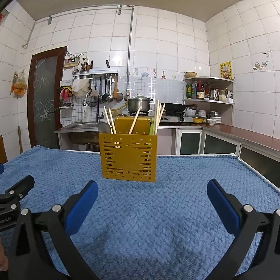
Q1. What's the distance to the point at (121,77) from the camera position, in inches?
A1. 63.3 inches

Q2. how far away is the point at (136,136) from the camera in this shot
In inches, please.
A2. 12.7 inches

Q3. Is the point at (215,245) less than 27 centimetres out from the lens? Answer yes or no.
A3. yes

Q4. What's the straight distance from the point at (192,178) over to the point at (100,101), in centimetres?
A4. 148.2 centimetres

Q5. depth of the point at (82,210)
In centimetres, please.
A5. 7.7 centimetres

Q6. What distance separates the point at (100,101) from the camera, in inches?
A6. 60.9 inches

